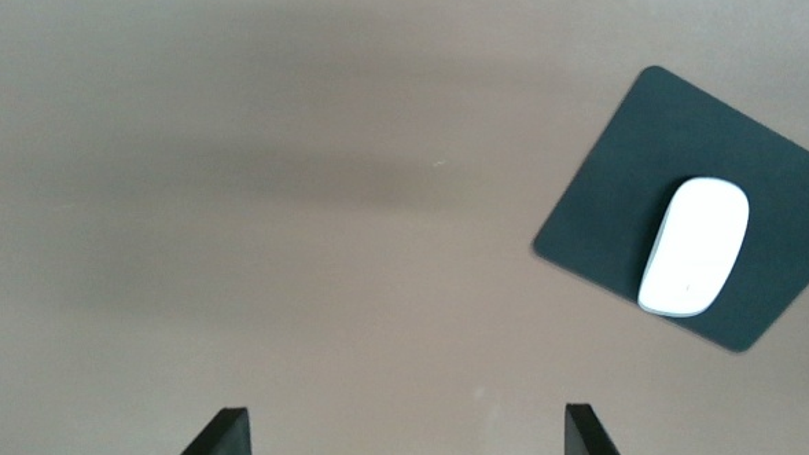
Prompt: how much do i slide the jaws over and up or down so they're lined up on the mouse
Use centimeters.
Response: 19.3 cm to the right, 2.8 cm up.

Prompt: i need the depth for the mouse
Use centimeters.
Response: Roughly 37.6 cm.

